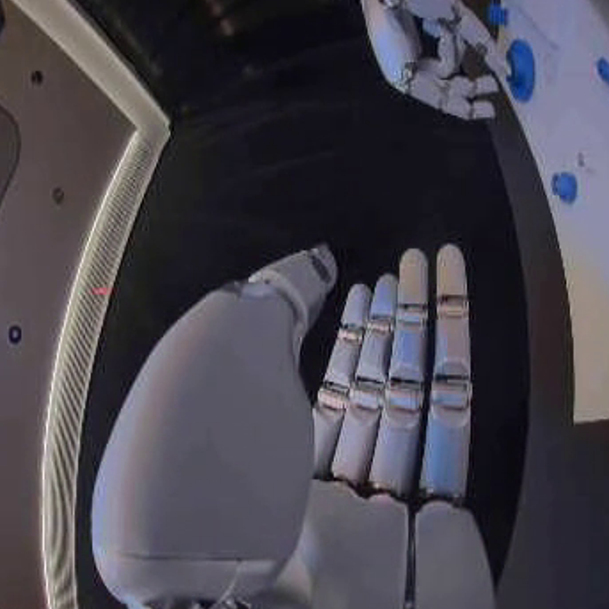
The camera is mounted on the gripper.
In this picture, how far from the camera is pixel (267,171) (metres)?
0.820 metres.
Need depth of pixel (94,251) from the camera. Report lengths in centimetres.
88.9 centimetres.
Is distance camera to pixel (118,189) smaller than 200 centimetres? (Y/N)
Y.
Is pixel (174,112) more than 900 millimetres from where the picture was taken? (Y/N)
Y.
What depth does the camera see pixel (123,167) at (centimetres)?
103.5 centimetres.
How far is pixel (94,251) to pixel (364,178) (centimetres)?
121.0 centimetres.
